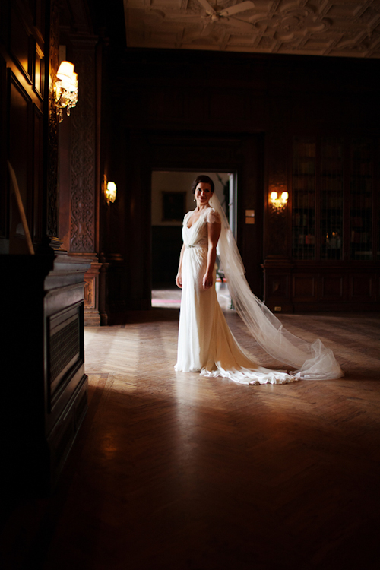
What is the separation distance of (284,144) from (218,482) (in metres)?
8.05

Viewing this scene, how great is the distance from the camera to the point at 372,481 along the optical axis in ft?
5.54

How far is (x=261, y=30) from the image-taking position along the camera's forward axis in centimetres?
744

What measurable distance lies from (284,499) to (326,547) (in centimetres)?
27

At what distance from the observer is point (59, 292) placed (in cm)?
185

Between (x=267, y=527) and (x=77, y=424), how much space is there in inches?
47.4

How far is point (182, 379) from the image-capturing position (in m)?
3.27

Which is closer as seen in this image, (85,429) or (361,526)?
(361,526)

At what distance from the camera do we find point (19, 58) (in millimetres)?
2545

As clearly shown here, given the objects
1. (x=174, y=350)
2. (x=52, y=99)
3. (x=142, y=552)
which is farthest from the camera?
(x=174, y=350)

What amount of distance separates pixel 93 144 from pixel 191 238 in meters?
3.60

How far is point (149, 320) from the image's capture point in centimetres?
695

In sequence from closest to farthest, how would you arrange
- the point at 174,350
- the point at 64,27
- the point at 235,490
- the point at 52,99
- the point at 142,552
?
the point at 142,552 → the point at 235,490 → the point at 52,99 → the point at 174,350 → the point at 64,27

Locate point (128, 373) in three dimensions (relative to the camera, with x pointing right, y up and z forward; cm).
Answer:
(-53, -76, 345)

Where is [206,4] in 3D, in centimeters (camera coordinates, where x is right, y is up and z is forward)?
(27, 462, 659)

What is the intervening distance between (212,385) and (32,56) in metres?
2.73

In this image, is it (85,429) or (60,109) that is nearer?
(85,429)

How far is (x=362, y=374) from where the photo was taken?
3.50m

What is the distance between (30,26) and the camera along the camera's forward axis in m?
2.78

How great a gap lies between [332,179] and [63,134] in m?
5.60

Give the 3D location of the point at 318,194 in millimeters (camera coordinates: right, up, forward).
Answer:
(2769, 1952, 8609)

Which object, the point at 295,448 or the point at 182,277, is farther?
the point at 182,277

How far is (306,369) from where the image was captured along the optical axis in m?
3.50
